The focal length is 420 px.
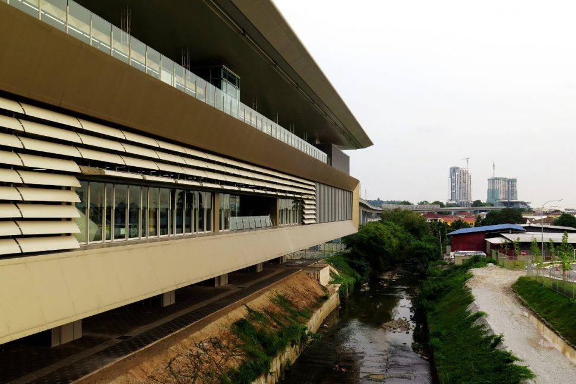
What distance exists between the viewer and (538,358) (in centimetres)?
1620

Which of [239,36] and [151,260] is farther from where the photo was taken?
[239,36]

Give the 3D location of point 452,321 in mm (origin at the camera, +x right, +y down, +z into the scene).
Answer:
(9468, 7499, 24172)

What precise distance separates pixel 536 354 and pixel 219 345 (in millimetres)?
12538

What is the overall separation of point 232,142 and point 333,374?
1204 cm

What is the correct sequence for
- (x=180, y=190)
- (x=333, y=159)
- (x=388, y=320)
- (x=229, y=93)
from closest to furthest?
(x=180, y=190) < (x=229, y=93) < (x=388, y=320) < (x=333, y=159)

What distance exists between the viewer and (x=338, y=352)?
2294cm

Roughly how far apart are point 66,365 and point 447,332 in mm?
18719

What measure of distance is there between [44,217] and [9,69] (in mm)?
3539

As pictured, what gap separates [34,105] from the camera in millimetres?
10328

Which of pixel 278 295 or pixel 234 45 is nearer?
pixel 234 45

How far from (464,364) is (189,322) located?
11.5 metres

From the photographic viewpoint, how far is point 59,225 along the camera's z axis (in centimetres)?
1088

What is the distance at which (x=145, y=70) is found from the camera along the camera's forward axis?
1364 centimetres

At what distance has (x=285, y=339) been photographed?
19.9 m

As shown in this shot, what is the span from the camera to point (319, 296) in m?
29.7

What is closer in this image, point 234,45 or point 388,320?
point 234,45

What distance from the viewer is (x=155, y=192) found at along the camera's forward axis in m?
16.4

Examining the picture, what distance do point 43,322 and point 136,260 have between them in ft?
13.1

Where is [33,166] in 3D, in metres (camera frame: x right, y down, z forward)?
(-6.07, -0.61, 10.00)

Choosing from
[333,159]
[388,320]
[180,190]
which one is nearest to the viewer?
[180,190]

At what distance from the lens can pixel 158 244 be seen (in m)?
15.1

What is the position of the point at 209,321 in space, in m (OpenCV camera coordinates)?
(-3.16, 5.21, 16.86)
